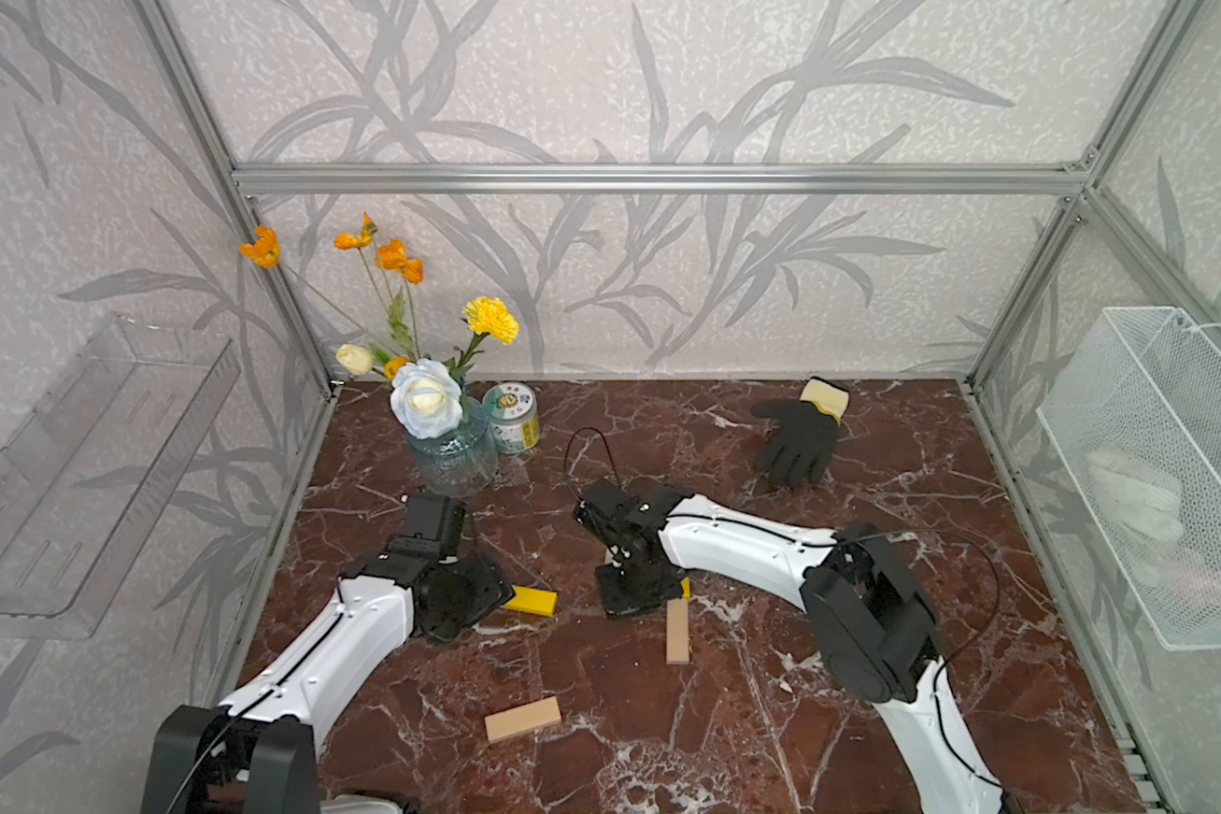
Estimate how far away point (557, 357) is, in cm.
124.2
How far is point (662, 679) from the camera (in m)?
0.896
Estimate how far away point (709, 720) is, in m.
0.858
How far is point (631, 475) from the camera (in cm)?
110.4
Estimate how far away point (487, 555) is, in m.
0.835
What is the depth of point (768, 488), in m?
1.091
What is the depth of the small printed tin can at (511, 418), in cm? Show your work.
Endpoints: (511, 379), (511, 456)
Physical span ≈ 12.3 cm
Apparent span = 456 − 379 = 77 px
Focal length ≈ 690 px
Distance = focal length × physical span / apparent span = 690 × 12.3 / 77 = 110.2 cm
